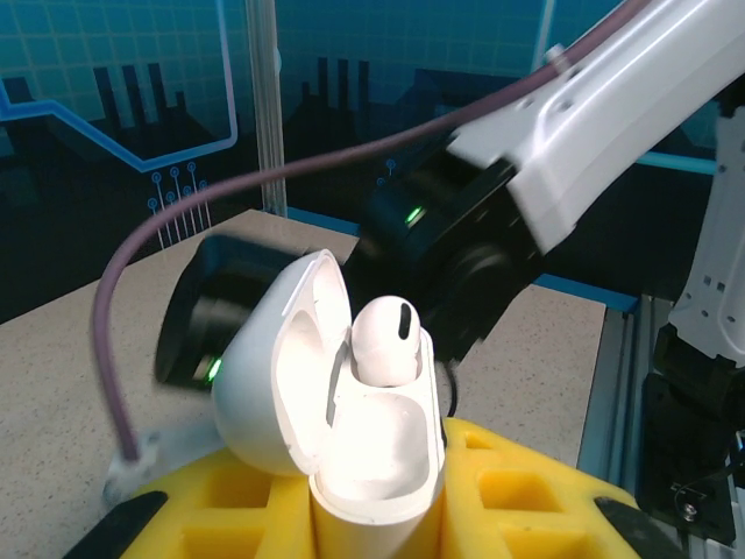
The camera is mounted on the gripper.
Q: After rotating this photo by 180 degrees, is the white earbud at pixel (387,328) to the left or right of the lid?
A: left
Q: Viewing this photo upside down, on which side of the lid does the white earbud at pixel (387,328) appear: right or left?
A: left
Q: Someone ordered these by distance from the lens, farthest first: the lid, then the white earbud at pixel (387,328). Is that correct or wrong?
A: wrong
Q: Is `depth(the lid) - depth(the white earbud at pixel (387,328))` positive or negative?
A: negative
